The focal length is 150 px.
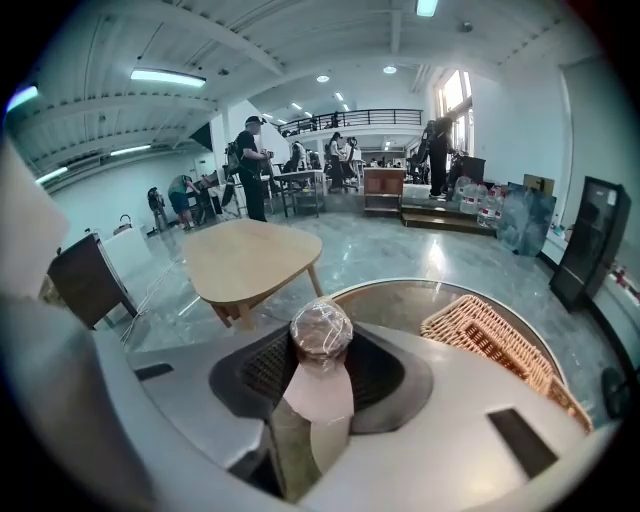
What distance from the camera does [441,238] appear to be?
1585mm

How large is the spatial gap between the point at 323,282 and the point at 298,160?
3157 millimetres

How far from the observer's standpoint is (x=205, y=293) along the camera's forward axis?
372 millimetres

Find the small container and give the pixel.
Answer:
[321, 336]

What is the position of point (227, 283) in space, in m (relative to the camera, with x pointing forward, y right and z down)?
(0.413, -0.291, 0.097)

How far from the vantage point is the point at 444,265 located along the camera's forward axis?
113.3 cm

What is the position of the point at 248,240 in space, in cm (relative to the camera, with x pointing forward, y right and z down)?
(70.1, -36.5, -5.5)

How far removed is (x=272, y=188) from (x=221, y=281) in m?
3.31

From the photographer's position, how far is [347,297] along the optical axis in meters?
0.36

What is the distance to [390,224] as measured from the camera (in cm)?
207.2

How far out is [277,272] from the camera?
450mm

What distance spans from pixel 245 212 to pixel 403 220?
11.178 ft

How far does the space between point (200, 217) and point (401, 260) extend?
4.66m

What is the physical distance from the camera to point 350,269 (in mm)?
1224

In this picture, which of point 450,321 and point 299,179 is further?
point 299,179

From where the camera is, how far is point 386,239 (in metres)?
1.66

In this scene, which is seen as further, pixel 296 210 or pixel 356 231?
pixel 296 210

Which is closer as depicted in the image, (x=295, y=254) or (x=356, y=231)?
(x=295, y=254)

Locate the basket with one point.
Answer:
[491,342]
